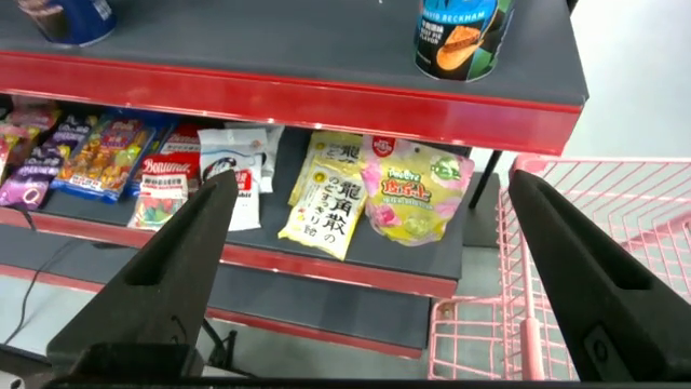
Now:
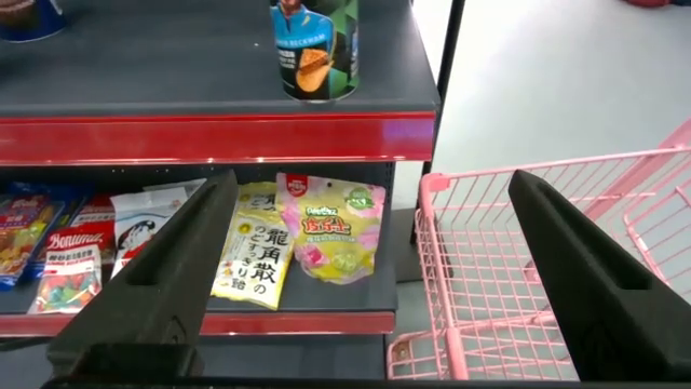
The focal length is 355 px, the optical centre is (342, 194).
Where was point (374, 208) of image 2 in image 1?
[459, 180]
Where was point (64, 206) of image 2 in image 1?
[155, 133]
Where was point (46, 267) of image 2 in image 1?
[142, 188]
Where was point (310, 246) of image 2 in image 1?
[385, 207]
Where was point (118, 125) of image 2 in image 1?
[244, 83]
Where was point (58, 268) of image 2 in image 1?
[152, 191]
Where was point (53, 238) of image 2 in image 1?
[147, 162]
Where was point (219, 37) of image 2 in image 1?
out of view
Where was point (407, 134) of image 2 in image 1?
[542, 126]
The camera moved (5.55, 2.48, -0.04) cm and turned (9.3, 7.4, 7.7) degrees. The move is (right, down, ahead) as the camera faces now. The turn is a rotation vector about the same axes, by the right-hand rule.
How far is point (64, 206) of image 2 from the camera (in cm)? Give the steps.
Match in image 1: (155, 133)
Lens distortion: small
Corrected for the turn = (155, 133) rotated by (-9.3, -7.4, -7.7) degrees = (91, 219)
Disparity in x = 91 - 64 = 27 px
Pixels from centre = 91 - 342 = -251 px
Depth = (focal length * move right - pixels from centre * move ahead) / disparity = (355 * 5.55 - (-251) * (-0.04)) / 27 = (1970.25 - 10.04) / 27 = 1960.21 / 27 = 72.6 cm
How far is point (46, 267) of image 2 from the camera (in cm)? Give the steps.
Match in image 1: (142, 188)
Lens distortion: small
Corrected for the turn = (142, 188) rotated by (-9.3, -7.4, -7.7) degrees = (77, 281)
Disparity in x = 77 - 46 = 31 px
Pixels from centre = 77 - 342 = -265 px
Depth = (focal length * move right - pixels from centre * move ahead) / disparity = (355 * 5.55 - (-265) * (-0.04)) / 31 = (1970.25 - 10.6) / 31 = 1959.65 / 31 = 63.2 cm
